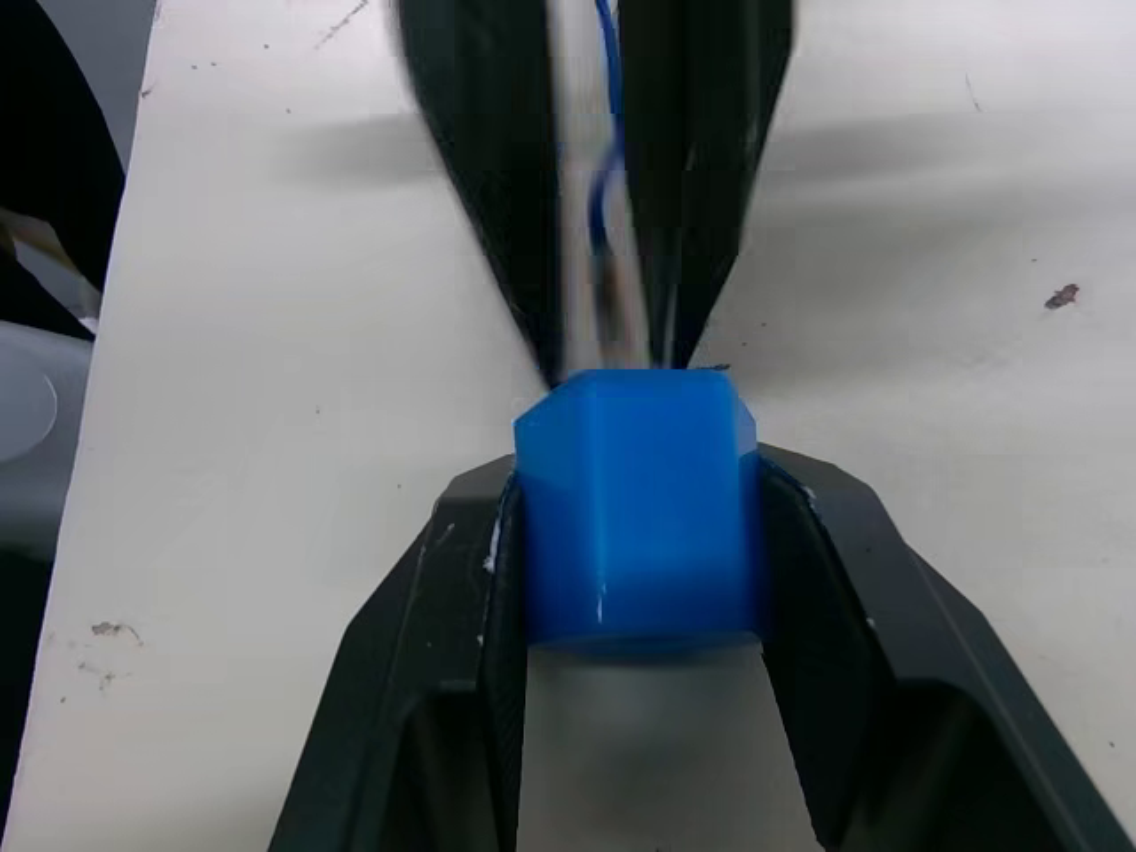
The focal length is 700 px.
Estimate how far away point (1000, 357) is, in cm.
11.2
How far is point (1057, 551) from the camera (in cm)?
9.9
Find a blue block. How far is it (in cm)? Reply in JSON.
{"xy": [636, 460], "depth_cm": 7.6}
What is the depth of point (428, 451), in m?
0.11
